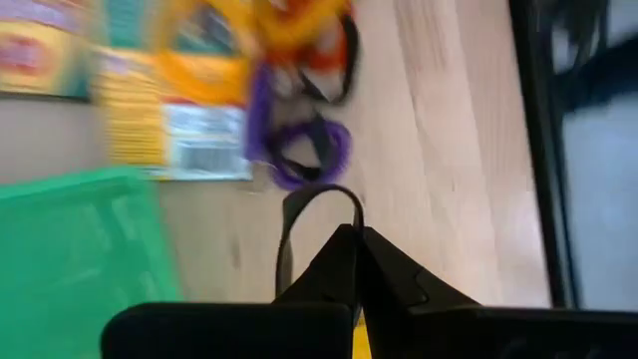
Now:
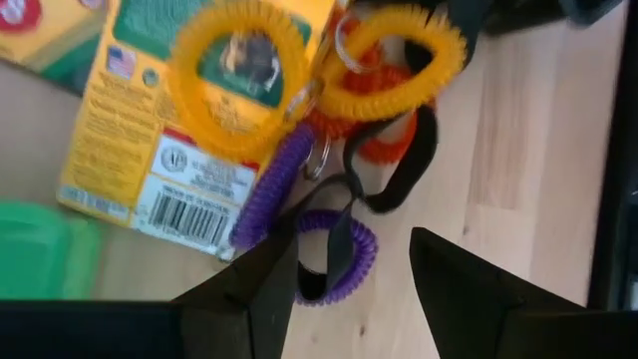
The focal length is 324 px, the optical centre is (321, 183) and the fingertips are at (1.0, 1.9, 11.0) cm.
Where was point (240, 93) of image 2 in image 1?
[207, 53]
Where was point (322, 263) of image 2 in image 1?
[312, 158]
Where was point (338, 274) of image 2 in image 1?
[328, 161]
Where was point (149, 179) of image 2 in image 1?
[171, 141]
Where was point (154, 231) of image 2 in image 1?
[188, 176]
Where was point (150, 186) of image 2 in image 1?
[174, 145]
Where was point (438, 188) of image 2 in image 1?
[378, 69]
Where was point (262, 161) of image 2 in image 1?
[243, 97]
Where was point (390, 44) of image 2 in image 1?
out of view
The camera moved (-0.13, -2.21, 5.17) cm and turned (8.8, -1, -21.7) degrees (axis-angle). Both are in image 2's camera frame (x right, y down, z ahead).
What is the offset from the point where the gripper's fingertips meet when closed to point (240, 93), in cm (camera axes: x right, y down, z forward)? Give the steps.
Same point in image 1: (207, 53)
Lens distortion: small
Without the rotation = (207, 53) rotated by (-8.8, 1, 21.7) degrees = (263, 78)
Shift in x = 263 − 240 = 23 px
Pixels from centre = 263 − 321 = -58 px
Depth = (focal length × move right − pixels from centre × move ahead) ÷ shift = (324 × (-0.13) − (-58) × 5.17) ÷ 23 = (-42.12 − (-299.86)) ÷ 23 = 257.74 ÷ 23 = 11.2 cm
Right of the camera = (x − centre x) × depth ÷ focal length = (240 − 321) × 11.2 ÷ 324 = -2.8 cm
Down from the camera = (y − centre y) × depth ÷ focal length = (93 − 183) × 11.2 ÷ 324 = -3.1 cm
From the fingertips = (right, down, depth) − fingertips = (-2.8, -3.1, 11.2) − (1.0, 1.9, 11.0) = (-3.8, -5.0, 0.2) cm
Between the fingers? no
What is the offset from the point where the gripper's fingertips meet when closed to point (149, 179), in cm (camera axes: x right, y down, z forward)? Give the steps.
Same point in image 1: (171, 141)
Lens distortion: small
Without the rotation = (171, 141) rotated by (-8.8, 1, 21.7) degrees = (197, 140)
Shift in x = 197 − 149 = 48 px
Pixels from centre = 197 − 321 = -124 px
Depth = (focal length × move right − pixels from centre × move ahead) ÷ shift = (324 × (-0.13) − (-124) × 5.17) ÷ 48 = (-42.12 − (-641.08)) ÷ 48 = 598.96 ÷ 48 = 12.5 cm
Right of the camera = (x − centre x) × depth ÷ focal length = (149 − 321) × 12.5 ÷ 324 = -6.6 cm
Down from the camera = (y − centre y) × depth ÷ focal length = (179 − 183) × 12.5 ÷ 324 = -0.2 cm
From the fingertips = (right, down, depth) − fingertips = (-6.6, -0.2, 12.5) − (1.0, 1.9, 11.0) = (-7.6, -2.1, 1.5) cm
Between the fingers? no
